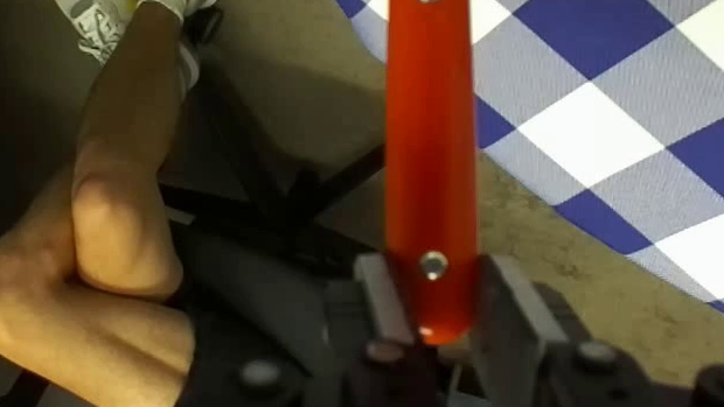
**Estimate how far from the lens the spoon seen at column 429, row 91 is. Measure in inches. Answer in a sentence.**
Looking through the camera, the spoon seen at column 429, row 91 is about 6.6 inches away.

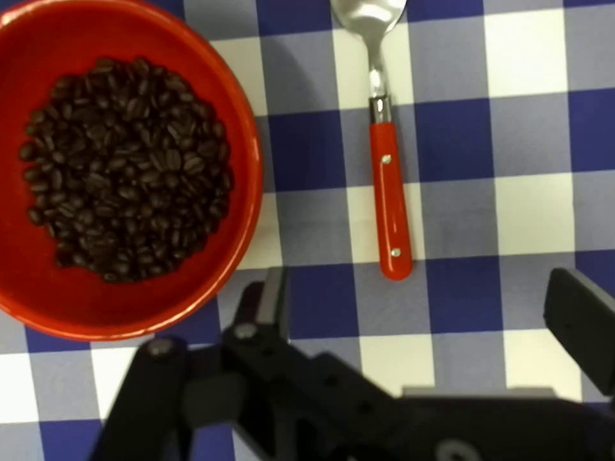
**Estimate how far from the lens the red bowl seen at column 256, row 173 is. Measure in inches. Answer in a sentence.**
Looking through the camera, the red bowl seen at column 256, row 173 is about 8.4 inches away.

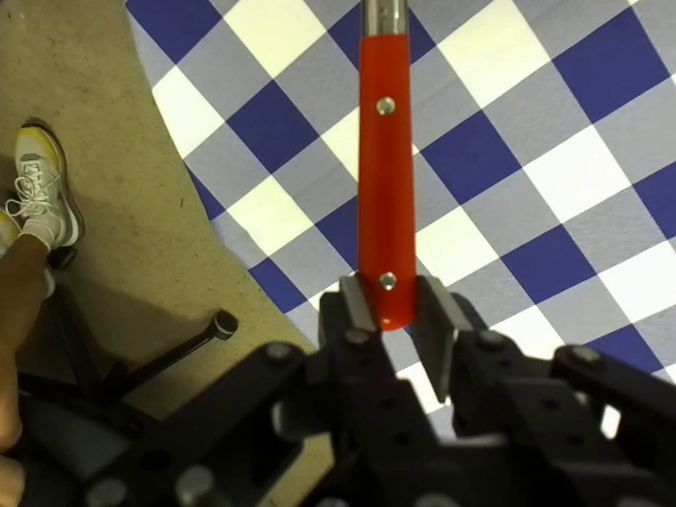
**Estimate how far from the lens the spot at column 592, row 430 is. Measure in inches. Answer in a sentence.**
Looking through the camera, the spot at column 592, row 430 is about 3.8 inches away.

